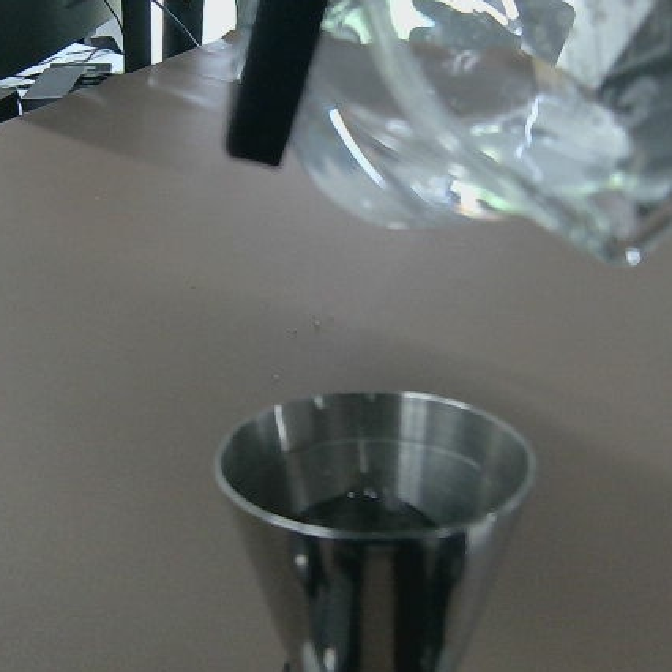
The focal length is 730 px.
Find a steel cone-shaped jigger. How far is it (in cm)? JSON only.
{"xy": [377, 502], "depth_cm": 13.2}
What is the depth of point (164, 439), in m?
0.448
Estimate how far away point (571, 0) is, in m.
0.090
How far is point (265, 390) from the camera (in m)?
0.498
